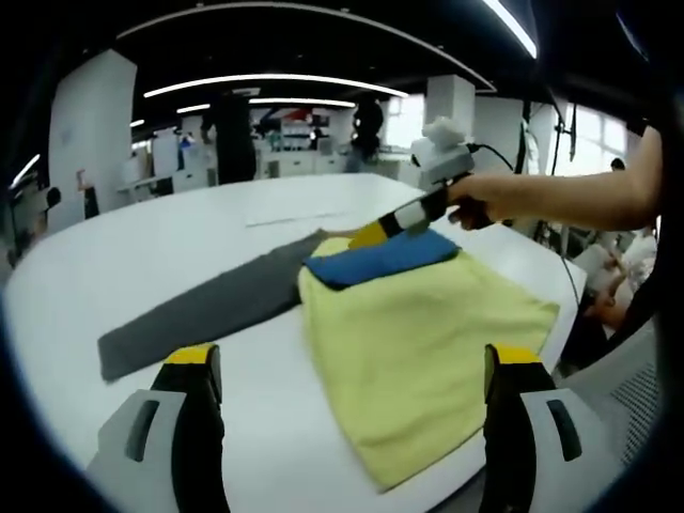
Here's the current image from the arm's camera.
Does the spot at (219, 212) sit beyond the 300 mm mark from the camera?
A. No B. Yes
B
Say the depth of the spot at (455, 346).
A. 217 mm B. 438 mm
A
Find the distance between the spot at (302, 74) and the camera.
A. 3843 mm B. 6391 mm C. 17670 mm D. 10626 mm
A
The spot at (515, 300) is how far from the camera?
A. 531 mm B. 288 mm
B
